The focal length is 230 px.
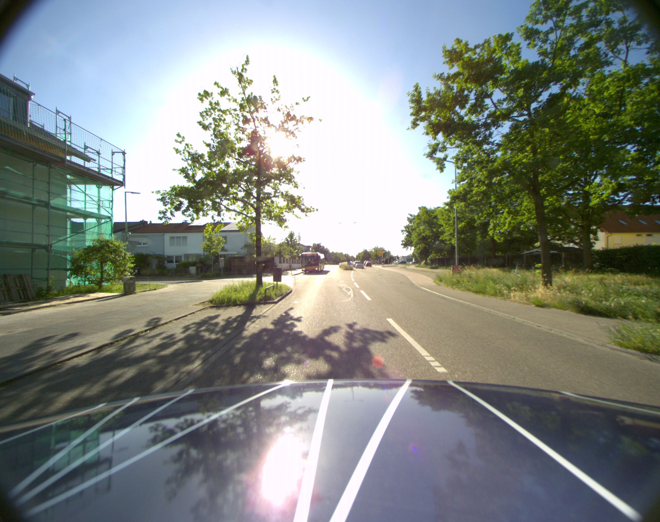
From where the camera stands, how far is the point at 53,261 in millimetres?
11747

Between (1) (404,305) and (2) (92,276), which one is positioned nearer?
(1) (404,305)

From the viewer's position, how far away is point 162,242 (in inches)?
1353

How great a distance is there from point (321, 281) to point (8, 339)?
15393 mm

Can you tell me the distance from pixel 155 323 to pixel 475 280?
47.0 feet

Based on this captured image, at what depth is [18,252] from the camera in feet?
34.2

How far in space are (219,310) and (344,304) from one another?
4.50m

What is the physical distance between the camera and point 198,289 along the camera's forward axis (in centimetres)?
1322

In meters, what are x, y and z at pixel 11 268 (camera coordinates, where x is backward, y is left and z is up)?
(-10.16, 14.04, -0.19)

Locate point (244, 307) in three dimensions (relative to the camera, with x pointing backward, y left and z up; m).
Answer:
(-8.31, 3.12, -1.56)

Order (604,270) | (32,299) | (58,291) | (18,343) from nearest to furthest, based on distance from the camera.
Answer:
(18,343) → (32,299) → (58,291) → (604,270)

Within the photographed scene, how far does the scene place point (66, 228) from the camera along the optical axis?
12323mm

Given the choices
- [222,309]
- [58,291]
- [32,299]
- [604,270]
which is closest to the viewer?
[222,309]

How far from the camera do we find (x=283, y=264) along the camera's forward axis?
37.0 metres

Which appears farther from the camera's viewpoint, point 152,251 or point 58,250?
point 152,251

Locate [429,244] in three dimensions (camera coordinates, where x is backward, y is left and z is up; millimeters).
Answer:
(-38926, -16439, 3225)

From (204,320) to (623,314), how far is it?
11233 mm

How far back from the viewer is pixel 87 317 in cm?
674

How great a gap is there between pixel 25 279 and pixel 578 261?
34.1 meters

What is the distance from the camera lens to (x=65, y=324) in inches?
240

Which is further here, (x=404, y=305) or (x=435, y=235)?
(x=435, y=235)

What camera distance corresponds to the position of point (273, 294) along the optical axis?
1014 cm

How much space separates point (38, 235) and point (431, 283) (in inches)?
932
